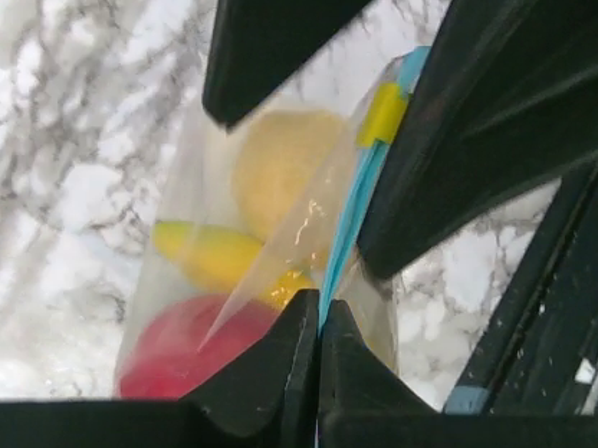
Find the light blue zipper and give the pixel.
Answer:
[347,220]

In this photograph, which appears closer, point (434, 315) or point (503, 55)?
point (503, 55)

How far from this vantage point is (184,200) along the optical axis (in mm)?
351

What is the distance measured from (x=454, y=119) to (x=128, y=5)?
0.318 m

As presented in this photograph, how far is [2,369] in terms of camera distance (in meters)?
0.318

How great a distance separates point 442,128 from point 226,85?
0.087 m

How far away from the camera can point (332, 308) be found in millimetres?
130

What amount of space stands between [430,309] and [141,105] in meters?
0.225

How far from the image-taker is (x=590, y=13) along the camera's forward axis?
4.25 inches

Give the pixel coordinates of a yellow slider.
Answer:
(383, 115)

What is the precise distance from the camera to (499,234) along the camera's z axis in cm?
38.6

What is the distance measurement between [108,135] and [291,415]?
307 millimetres

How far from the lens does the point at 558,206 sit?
0.401 m

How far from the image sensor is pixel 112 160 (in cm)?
34.8

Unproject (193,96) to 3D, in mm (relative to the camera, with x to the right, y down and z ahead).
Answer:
(-66, -80, 363)

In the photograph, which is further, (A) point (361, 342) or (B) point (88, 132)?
(B) point (88, 132)

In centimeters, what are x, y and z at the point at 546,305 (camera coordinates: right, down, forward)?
(17.6, 5.8, 38.5)

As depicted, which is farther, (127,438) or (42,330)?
(42,330)

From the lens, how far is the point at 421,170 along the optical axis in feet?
0.353
